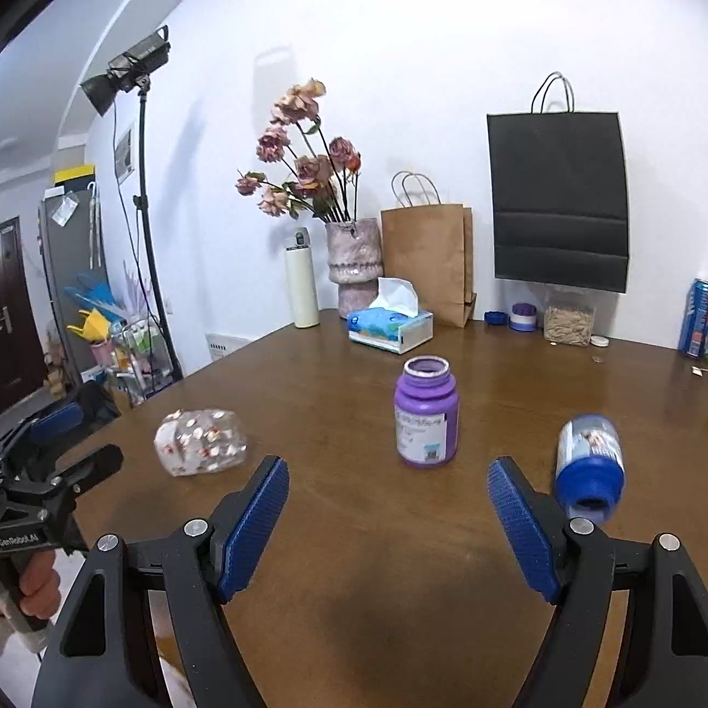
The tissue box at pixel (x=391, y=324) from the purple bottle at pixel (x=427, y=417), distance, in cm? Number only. 30.8
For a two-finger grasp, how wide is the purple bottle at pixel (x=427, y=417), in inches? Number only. 2.3
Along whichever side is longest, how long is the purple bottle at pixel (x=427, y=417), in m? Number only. 0.109
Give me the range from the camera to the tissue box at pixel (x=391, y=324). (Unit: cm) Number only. 57.6
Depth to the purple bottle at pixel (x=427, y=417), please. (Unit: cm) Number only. 29.3
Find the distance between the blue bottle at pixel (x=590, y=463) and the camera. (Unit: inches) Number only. 8.6
